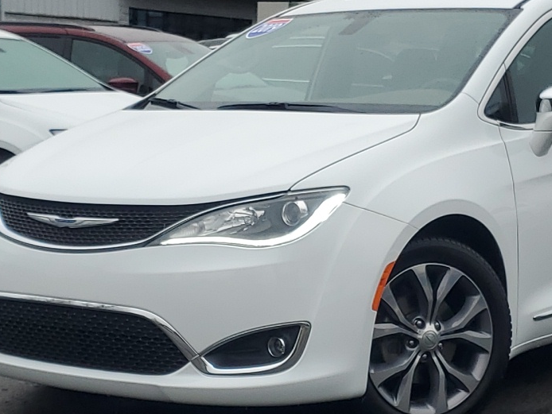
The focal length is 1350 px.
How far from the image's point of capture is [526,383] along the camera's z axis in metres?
5.87

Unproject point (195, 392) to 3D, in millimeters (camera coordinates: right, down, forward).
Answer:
(-267, 619, 4534)

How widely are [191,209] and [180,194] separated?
0.22 feet

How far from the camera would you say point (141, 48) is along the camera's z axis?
13.9 m

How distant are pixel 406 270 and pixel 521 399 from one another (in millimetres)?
1113

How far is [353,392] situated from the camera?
465 centimetres

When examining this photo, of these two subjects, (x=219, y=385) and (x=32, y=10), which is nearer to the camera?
(x=219, y=385)

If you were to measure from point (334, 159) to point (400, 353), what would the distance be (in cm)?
76

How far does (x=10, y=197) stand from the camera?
5.02 m

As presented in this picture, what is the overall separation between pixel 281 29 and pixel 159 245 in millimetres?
2148

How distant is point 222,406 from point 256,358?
2.05 feet

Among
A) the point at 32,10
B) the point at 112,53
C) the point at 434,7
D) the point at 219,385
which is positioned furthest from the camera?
the point at 32,10

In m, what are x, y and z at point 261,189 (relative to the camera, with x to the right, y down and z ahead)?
(-0.05, -0.06, 4.56)

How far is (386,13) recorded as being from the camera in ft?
20.0

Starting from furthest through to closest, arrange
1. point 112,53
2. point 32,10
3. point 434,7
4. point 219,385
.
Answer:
point 32,10, point 112,53, point 434,7, point 219,385

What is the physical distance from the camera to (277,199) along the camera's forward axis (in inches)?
180

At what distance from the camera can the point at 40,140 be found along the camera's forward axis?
376 inches

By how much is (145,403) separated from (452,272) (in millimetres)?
1421

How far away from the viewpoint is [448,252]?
16.2 feet

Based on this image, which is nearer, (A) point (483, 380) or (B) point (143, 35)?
(A) point (483, 380)

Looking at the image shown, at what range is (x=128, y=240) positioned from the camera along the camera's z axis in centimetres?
461

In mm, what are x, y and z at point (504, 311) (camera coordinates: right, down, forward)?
(871, 401, 5122)
